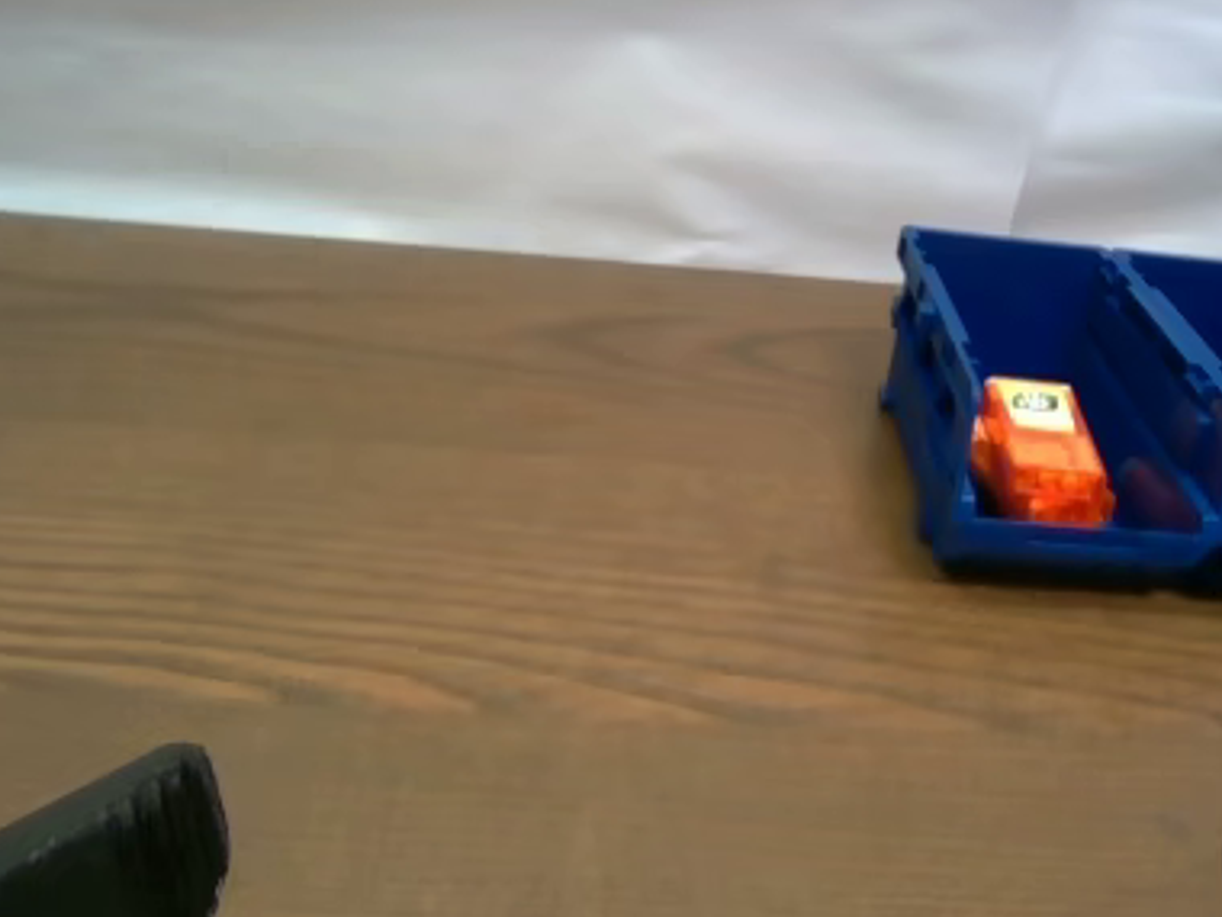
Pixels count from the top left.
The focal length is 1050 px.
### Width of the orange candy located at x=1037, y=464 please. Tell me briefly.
Close to 0.047 meters.

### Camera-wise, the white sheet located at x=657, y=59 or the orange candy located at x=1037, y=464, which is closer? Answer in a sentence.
It's the orange candy.

